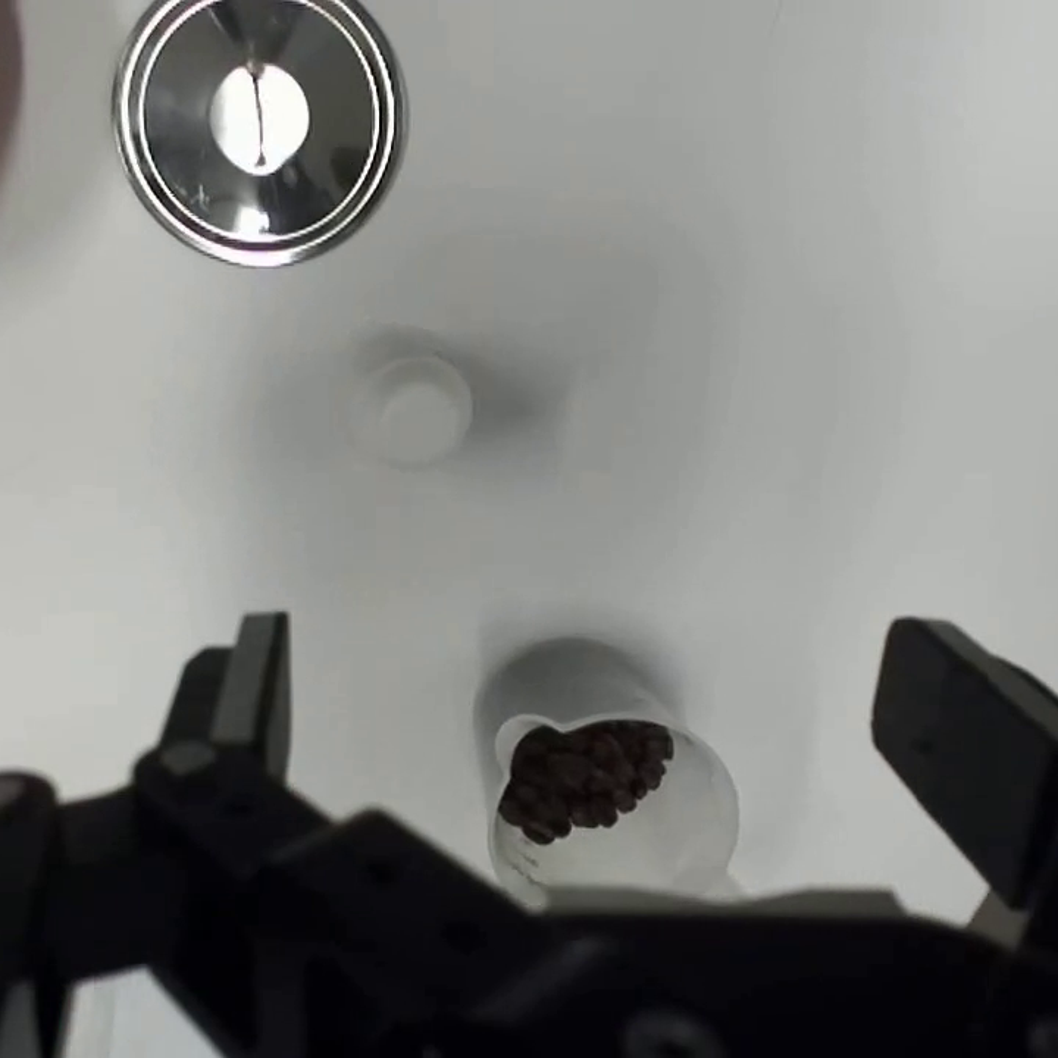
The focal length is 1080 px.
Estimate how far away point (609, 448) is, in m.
0.408
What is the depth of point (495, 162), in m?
0.379
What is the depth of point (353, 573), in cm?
41.9
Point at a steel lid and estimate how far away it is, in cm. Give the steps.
Position in the image: (254, 83)
Edges: (118, 133), (403, 133)
Size in the image = 403 - 118 = 285 px
True size ~ 9.8 cm
Distance = focal length * true size / size in the image = 1080 * 9.8 / 285 = 37.1 cm
